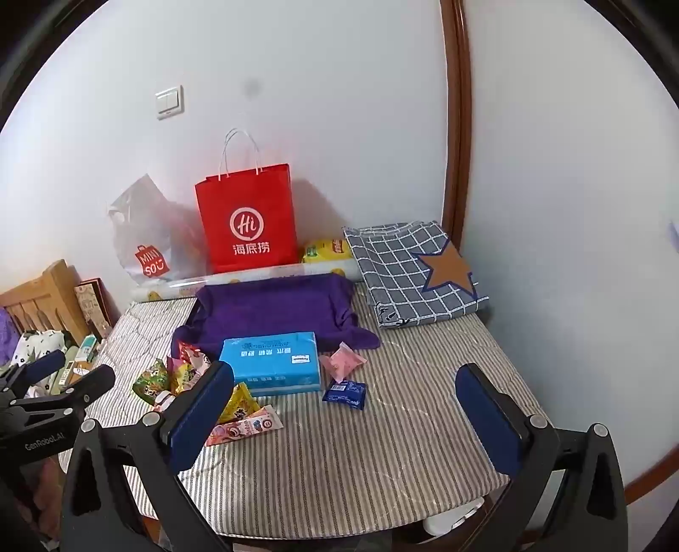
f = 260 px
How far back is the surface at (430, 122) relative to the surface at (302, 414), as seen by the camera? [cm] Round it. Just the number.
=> 26
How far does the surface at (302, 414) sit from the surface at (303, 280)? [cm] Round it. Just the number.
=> 33
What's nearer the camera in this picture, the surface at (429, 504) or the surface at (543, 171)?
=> surface at (429, 504)
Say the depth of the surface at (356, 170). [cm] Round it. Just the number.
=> 66
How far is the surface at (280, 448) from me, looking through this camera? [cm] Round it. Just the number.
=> 30
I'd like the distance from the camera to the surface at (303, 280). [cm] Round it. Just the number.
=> 60
